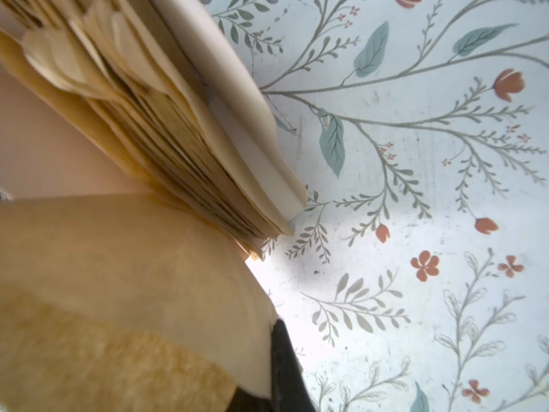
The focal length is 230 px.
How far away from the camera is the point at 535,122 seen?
12.9 centimetres

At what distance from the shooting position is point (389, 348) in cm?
15.2

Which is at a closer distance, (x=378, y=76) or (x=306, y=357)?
(x=378, y=76)

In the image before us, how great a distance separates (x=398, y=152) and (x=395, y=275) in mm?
72

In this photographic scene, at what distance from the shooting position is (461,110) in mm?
133

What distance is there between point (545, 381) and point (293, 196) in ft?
0.591

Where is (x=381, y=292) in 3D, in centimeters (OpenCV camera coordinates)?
(6.8, 5.1, 14.9)

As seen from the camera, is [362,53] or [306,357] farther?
[306,357]

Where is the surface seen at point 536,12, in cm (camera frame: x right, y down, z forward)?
(14.1, -9.8, 12.4)

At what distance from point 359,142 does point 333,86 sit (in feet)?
0.119

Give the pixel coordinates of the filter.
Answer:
[97,285]

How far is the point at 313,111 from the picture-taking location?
145 mm

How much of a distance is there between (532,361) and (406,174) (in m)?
0.127

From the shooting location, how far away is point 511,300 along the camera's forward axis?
0.139 metres

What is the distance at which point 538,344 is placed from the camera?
139mm

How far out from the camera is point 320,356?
6.24 inches

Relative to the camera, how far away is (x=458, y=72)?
13.2 centimetres

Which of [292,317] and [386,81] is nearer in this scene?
[386,81]
